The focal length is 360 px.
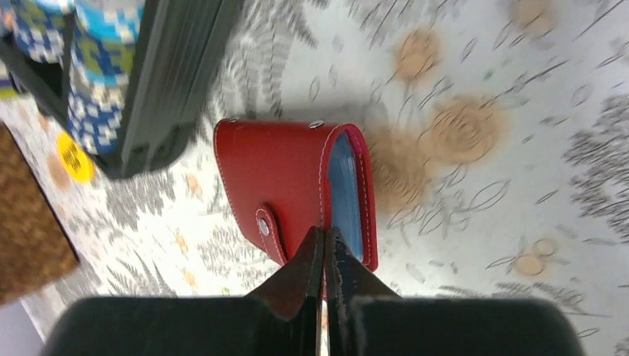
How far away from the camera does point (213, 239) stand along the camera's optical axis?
10.85 inches

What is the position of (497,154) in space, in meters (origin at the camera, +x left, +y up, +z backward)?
(-0.079, 0.010, -0.151)

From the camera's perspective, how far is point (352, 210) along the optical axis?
0.159 meters

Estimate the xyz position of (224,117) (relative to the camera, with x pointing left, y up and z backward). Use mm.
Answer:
(57, 38, -230)

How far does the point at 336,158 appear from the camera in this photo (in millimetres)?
156

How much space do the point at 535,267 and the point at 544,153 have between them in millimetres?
52

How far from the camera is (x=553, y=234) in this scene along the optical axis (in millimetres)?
148

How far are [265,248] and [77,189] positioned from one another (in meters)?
0.277

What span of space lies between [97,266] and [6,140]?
17.0 cm

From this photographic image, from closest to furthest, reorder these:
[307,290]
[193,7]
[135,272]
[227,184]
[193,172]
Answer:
[307,290] → [193,7] → [227,184] → [193,172] → [135,272]

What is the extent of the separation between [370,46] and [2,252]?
0.424 meters

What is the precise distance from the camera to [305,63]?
188 millimetres

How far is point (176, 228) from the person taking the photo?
297 millimetres

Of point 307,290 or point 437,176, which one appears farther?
point 437,176

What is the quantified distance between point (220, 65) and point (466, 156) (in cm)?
15.0

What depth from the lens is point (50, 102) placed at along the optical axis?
236 mm

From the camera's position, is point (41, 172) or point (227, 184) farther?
point (41, 172)

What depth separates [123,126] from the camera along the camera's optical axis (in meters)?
0.196

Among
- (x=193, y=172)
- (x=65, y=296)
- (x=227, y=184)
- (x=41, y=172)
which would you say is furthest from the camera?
(x=65, y=296)

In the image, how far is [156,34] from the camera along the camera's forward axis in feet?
0.540

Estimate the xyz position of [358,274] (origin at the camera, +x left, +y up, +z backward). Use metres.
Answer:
(-0.011, -0.025, -0.091)

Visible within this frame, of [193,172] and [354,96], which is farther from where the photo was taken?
[193,172]

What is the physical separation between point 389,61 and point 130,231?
0.289 m
